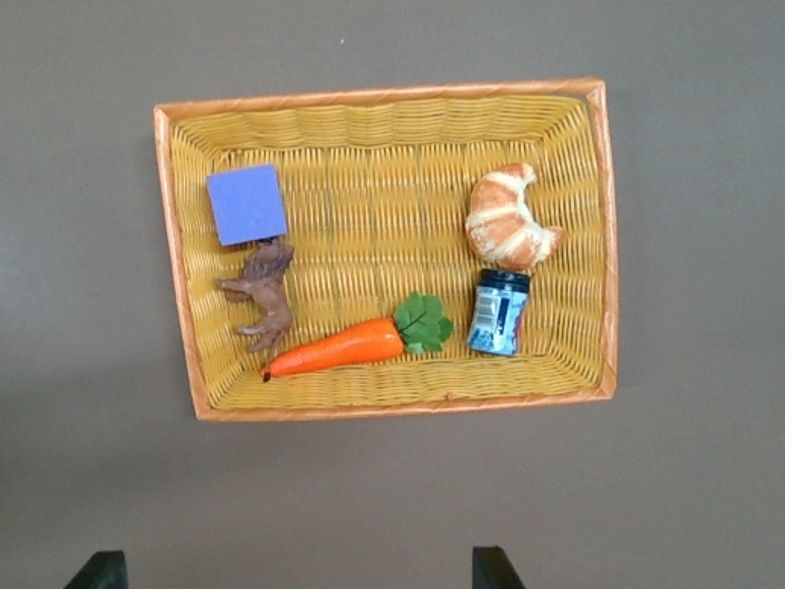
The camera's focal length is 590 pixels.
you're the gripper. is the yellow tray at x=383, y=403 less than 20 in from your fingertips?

Yes.

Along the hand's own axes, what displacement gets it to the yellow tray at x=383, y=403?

2.1 in right, then 1.5 in down, then 14.6 in forward.

